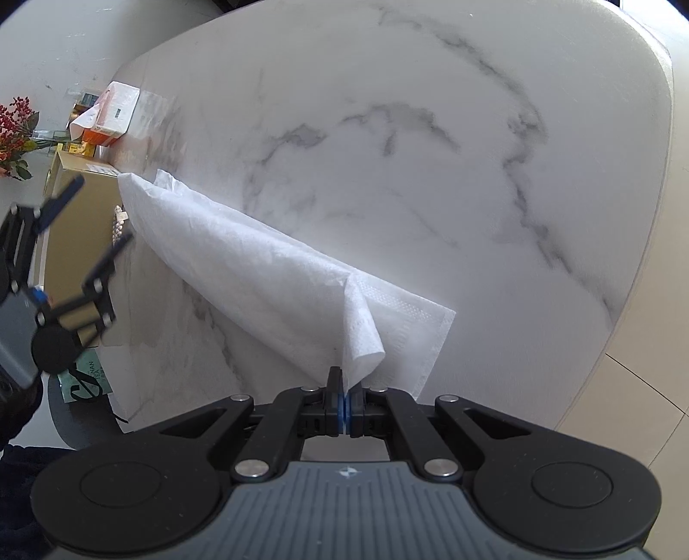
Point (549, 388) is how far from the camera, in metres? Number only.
0.120

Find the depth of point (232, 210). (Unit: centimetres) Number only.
22.9

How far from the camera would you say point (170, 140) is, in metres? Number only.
0.307

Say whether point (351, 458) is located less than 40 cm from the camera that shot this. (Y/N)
Y

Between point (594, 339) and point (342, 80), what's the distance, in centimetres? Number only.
20.8

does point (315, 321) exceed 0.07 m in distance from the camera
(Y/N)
Y

